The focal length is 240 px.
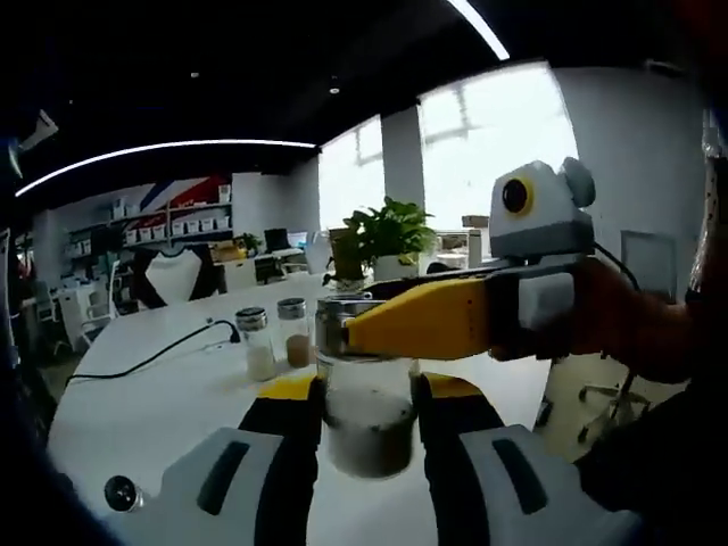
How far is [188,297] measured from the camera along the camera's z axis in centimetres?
90.6

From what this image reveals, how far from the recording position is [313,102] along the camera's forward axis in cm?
270.7

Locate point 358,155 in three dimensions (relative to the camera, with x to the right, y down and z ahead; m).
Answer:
(-0.197, -1.798, 3.423)

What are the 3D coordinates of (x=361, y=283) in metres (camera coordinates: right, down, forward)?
(-0.046, 0.058, 1.065)

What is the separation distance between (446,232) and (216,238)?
14.266 ft

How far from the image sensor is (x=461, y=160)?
2285 mm

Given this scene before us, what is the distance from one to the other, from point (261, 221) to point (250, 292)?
439.4 cm

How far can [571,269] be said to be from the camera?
0.264 ft

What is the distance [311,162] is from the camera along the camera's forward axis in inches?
172.65

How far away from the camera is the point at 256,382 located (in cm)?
35.2

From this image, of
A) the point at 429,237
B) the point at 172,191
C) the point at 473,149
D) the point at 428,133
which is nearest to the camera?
the point at 429,237

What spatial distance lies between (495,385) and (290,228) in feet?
18.085

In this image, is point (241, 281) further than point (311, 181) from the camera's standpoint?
No

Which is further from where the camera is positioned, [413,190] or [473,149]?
[413,190]

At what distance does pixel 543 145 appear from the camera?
157.3cm

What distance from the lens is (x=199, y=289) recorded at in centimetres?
95.6

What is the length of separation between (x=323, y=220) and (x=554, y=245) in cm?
444.7
